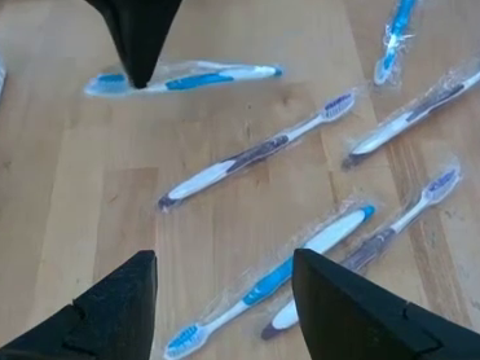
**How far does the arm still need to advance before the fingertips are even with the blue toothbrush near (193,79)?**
Approx. 30.2 cm.

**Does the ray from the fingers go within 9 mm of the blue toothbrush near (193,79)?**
no

